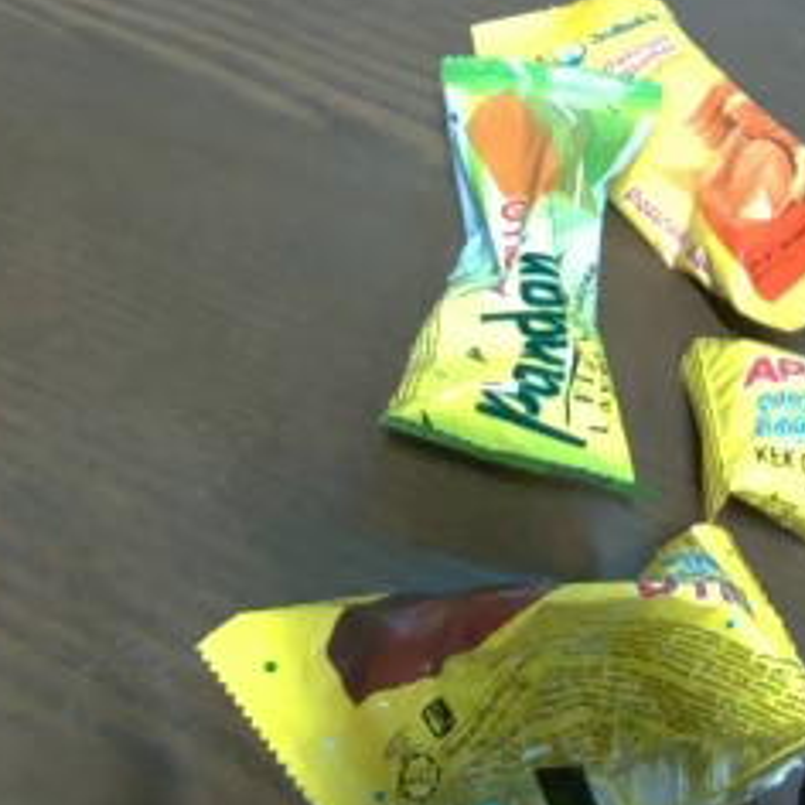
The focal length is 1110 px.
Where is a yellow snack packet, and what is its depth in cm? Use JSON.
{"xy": [527, 724], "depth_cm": 18.1}
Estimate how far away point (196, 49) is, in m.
0.325
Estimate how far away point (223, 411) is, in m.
0.250
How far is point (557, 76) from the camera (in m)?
0.281
